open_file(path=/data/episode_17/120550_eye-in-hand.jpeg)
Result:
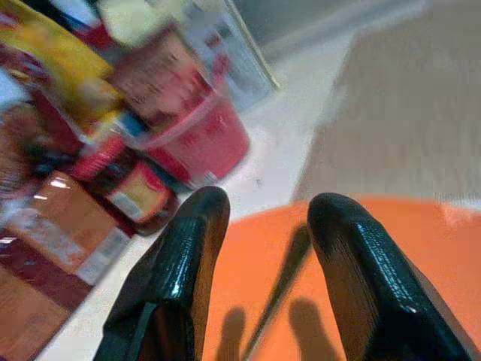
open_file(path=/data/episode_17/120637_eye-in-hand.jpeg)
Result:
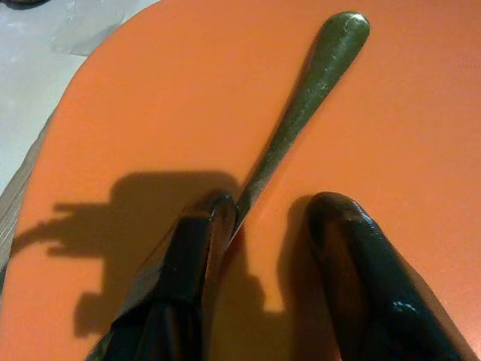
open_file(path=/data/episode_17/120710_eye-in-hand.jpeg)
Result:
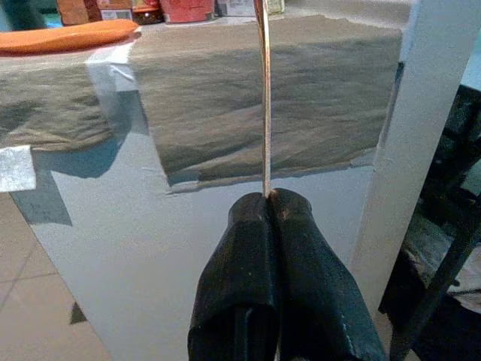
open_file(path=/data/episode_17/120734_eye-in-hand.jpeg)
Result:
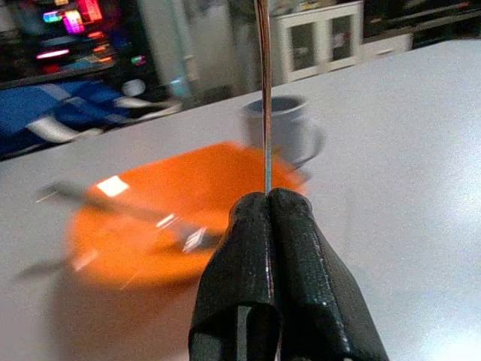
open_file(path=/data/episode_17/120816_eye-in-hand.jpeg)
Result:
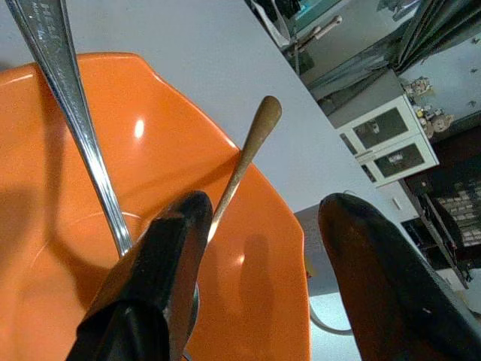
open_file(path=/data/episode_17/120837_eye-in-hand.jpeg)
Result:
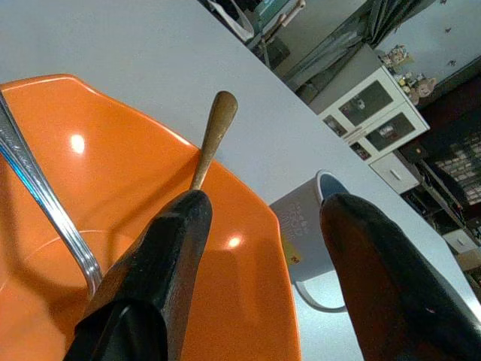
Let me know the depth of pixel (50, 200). 11 cm
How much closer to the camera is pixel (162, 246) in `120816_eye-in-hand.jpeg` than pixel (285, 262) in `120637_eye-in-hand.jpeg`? 3 cm
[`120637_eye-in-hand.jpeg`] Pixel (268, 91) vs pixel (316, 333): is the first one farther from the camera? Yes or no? yes
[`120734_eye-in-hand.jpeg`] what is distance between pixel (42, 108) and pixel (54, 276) 57 cm
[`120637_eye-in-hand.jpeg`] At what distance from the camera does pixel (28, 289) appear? 10 cm
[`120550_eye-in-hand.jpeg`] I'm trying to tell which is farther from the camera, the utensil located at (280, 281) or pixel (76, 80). pixel (76, 80)
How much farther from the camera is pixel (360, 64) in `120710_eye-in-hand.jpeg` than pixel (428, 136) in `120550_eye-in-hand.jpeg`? 13 cm
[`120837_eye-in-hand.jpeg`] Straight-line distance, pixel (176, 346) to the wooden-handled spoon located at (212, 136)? 16 cm
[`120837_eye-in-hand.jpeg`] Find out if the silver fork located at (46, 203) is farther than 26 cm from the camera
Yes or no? no
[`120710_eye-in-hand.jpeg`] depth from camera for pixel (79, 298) 53 cm
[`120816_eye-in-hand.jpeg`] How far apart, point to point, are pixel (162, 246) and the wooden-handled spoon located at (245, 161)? 12 cm
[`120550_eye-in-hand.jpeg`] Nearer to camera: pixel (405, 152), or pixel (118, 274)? pixel (405, 152)
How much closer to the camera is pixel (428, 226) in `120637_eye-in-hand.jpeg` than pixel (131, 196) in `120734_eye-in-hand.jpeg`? 18 cm
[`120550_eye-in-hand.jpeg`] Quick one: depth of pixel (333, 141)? 28 cm
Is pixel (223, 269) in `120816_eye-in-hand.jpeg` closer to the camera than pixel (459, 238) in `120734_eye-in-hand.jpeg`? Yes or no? yes
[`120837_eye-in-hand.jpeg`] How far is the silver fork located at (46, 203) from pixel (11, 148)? 2 cm
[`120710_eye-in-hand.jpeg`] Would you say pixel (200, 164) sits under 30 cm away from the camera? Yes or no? no
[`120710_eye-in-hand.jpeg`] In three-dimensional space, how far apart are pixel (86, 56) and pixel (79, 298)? 41 cm
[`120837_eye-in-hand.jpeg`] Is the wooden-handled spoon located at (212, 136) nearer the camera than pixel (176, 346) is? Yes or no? no
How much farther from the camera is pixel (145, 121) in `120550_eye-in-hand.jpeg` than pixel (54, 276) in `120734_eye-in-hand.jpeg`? 8 cm
